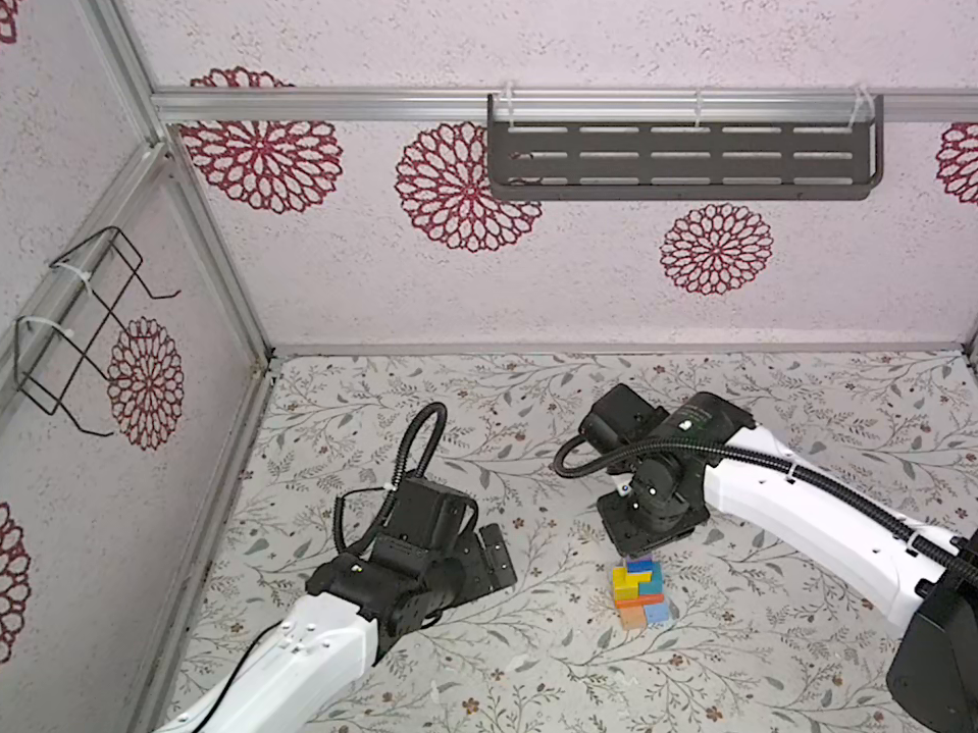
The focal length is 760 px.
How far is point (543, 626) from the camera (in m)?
0.937
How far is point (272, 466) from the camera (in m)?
1.090
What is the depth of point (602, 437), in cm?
69.0
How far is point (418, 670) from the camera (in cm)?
90.5
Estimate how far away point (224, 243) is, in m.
1.108
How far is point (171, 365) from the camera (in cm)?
103.4
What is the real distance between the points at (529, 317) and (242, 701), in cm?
84.4
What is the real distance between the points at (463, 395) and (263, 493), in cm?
32.0
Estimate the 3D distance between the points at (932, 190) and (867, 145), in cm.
18.9
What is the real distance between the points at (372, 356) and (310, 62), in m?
0.455
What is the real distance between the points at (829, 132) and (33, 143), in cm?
91.2
